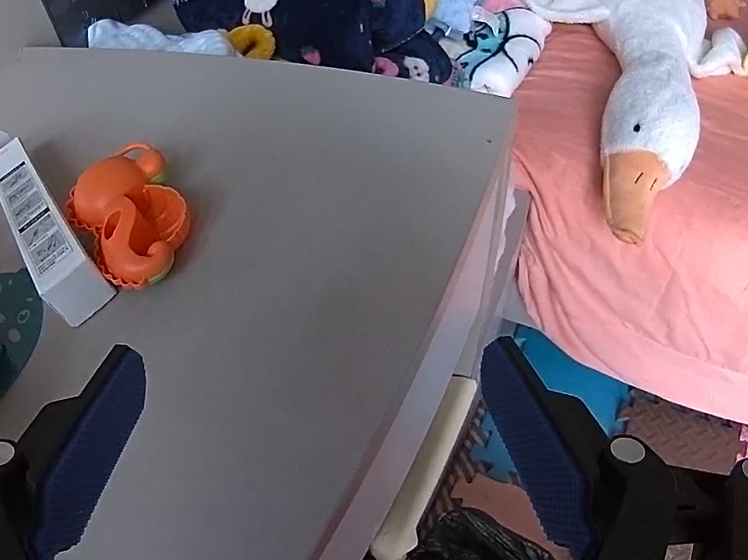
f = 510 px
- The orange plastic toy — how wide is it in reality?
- About 1.6 in.
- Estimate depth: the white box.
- About 7.2 in.
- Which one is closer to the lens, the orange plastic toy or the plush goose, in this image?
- The orange plastic toy.
